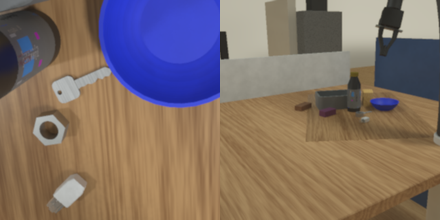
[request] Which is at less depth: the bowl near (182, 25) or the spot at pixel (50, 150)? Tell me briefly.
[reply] The bowl near (182, 25).
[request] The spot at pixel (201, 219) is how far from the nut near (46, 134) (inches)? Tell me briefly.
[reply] roughly 6.0 inches
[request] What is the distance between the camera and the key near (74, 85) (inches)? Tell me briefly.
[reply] About 12.6 inches.
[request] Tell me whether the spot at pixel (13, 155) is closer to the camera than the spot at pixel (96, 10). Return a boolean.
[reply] False
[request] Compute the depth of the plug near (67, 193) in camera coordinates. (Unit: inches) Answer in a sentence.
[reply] That's 13.6 inches.
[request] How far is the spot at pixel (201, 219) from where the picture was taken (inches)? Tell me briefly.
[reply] About 13.5 inches.
